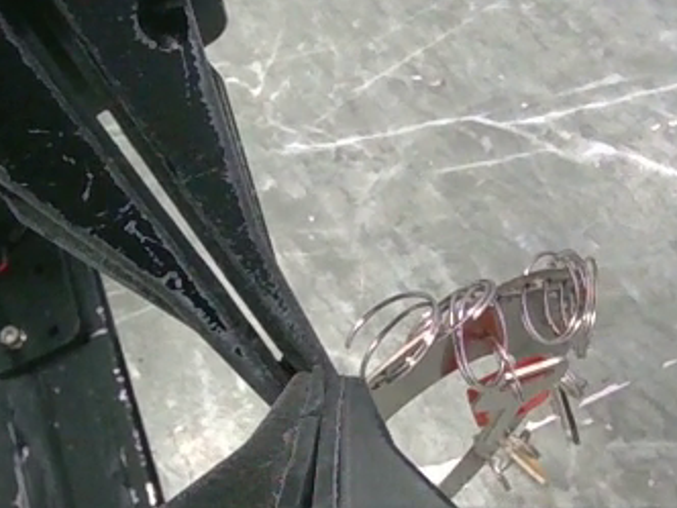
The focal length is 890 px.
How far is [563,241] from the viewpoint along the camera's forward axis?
426mm

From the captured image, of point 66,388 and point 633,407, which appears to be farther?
point 66,388

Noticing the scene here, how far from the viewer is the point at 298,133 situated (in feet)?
1.620

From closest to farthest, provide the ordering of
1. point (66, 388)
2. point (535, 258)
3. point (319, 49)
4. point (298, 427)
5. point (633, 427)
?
1. point (298, 427)
2. point (633, 427)
3. point (535, 258)
4. point (66, 388)
5. point (319, 49)

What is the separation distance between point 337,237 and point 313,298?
35 mm

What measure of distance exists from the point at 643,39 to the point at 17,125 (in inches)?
15.90

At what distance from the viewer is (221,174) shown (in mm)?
144

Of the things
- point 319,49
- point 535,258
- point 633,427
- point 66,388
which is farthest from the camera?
point 319,49

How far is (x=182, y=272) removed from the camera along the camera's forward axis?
0.483 feet

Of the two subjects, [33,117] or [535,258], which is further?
[535,258]

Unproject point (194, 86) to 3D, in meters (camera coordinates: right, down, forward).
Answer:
(-0.022, -0.026, 0.138)

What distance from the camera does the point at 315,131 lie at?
491 millimetres

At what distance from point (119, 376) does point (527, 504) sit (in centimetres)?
21.3

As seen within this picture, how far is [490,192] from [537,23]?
10.8 centimetres

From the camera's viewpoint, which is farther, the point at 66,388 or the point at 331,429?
the point at 66,388

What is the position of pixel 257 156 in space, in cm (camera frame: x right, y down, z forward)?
(-4.4, -5.4, 49.4)

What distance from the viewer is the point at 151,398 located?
0.444 m

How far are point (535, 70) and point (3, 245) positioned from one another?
30.4 centimetres

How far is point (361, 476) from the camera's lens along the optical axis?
96 mm

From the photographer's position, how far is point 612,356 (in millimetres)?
395

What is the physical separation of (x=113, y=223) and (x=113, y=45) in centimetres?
2.8

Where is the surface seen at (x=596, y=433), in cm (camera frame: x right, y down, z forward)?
(11.3, 7.9, 38.1)

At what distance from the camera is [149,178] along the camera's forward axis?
14.4 cm
